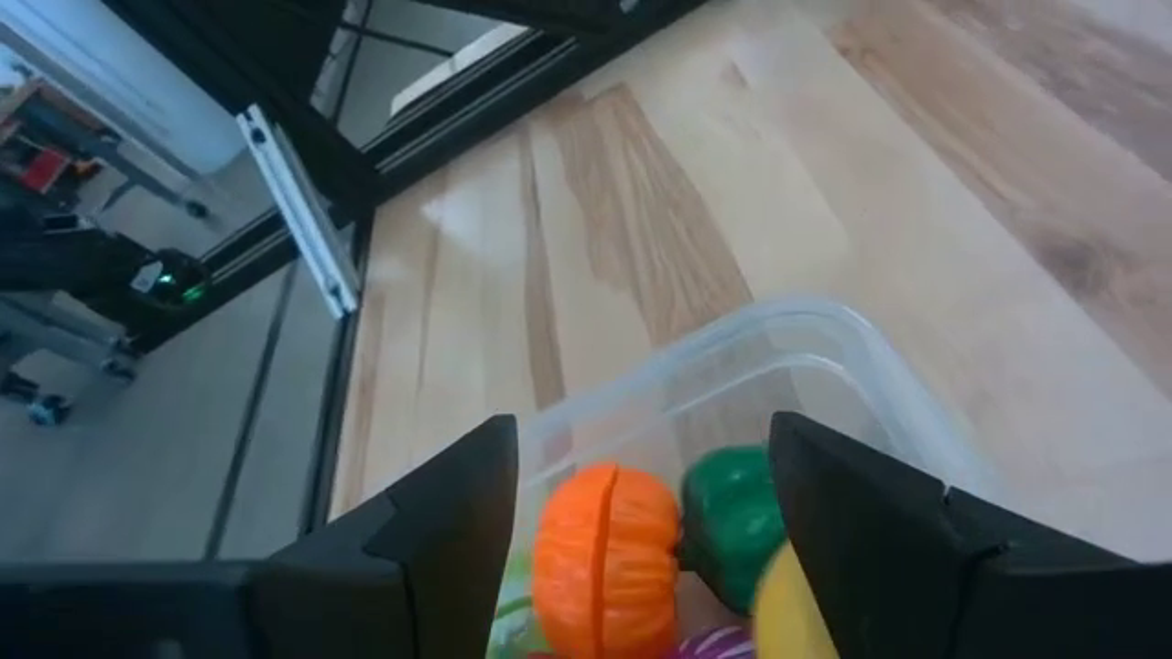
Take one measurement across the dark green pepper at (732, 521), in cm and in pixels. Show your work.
Real size ≈ 3.9 cm
Endpoints: (727, 605), (737, 447)
Apparent size = √((737 − 727)² + (605 − 447)²) = 158 px
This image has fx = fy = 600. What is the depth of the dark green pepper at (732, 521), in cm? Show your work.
Depth = focal length × real size ÷ apparent size = 600 × 3.9 ÷ 158 = 14.8 cm
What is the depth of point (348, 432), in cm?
33.0
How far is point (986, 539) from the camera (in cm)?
6.1
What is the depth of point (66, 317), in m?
2.700
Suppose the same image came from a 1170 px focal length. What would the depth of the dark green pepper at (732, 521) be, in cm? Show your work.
Depth = focal length × real size ÷ apparent size = 1170 × 3.9 ÷ 158 = 28.9 cm
